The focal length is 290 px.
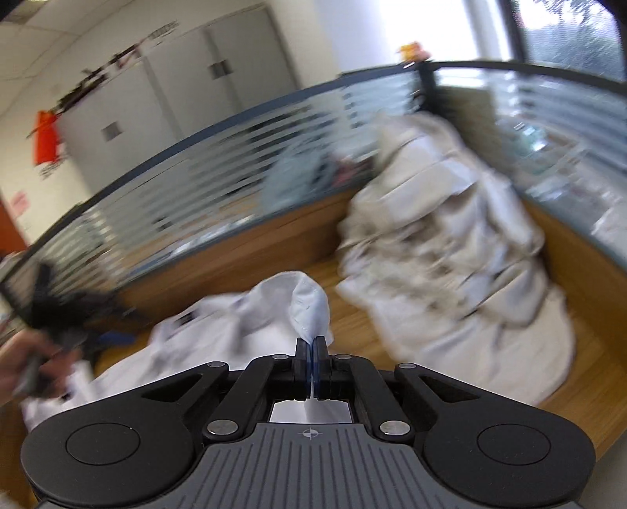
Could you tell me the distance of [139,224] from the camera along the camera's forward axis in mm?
523

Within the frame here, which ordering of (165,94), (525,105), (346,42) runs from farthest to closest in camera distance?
1. (165,94)
2. (346,42)
3. (525,105)

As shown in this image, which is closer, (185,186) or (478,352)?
(478,352)

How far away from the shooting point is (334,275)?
0.574 m

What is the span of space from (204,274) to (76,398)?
16.43 inches

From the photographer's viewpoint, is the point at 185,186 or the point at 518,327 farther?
the point at 185,186

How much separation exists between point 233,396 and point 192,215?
540 millimetres

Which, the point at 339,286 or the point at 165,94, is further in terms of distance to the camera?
the point at 165,94

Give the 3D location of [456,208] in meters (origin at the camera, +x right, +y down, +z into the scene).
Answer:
(0.210, -0.092, 0.391)

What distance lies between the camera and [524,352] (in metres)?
0.312

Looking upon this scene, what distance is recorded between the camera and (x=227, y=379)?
83mm

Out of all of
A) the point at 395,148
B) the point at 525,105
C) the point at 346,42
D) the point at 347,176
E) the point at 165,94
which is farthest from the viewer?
the point at 165,94

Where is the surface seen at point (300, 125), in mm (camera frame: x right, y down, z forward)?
(-24, -272, 502)

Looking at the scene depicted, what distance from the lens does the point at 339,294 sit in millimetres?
527

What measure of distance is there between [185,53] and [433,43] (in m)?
1.804

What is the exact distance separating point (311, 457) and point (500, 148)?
572mm

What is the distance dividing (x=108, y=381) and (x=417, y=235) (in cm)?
71.8

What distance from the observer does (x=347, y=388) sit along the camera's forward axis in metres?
0.089

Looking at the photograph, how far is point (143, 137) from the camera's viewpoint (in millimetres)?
2018

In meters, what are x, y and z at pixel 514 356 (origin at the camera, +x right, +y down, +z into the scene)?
(0.267, 0.112, 0.314)

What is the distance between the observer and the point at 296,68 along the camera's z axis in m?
1.819

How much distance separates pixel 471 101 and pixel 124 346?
3.122 feet

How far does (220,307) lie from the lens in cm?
53.8
